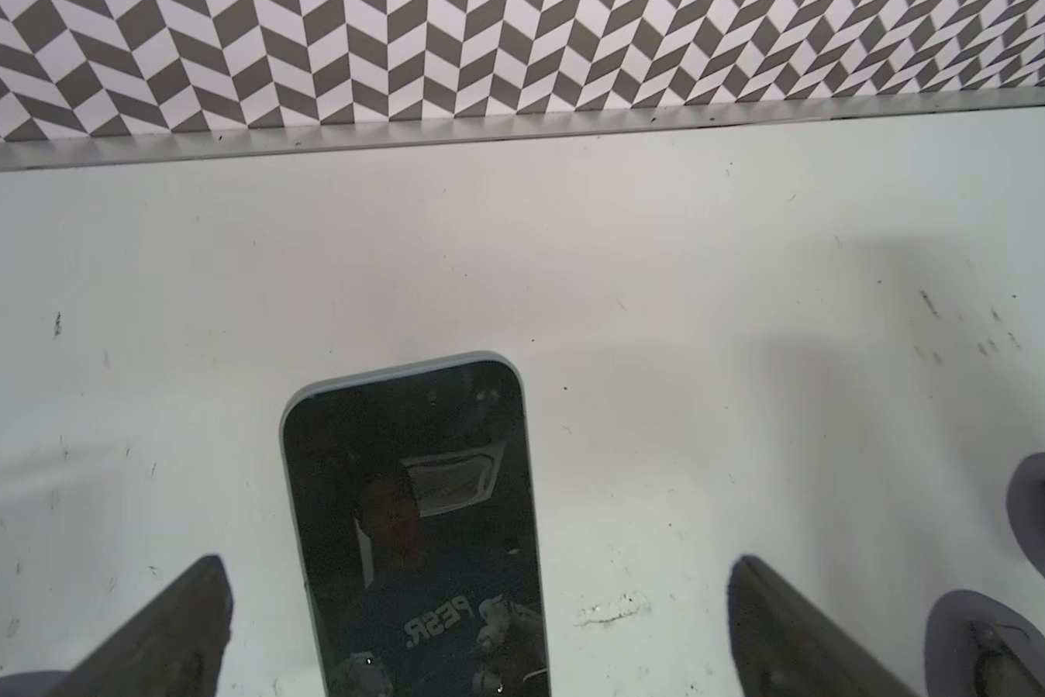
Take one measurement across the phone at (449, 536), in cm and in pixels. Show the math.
Actual span ~ 7.3 cm
Edge pixels: (300, 550), (535, 528)
Span in pixels = sqrt((535 - 300)**2 + (550 - 528)**2) = 236 px
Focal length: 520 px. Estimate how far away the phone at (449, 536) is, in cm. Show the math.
Distance = focal length * actual span / span in pixels = 520 * 7.3 / 236 = 16.1 cm
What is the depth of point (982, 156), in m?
0.454
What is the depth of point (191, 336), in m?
0.294
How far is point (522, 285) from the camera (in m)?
0.338
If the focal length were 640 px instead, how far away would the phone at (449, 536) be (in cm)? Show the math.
Distance = focal length * actual span / span in pixels = 640 * 7.3 / 236 = 19.8 cm
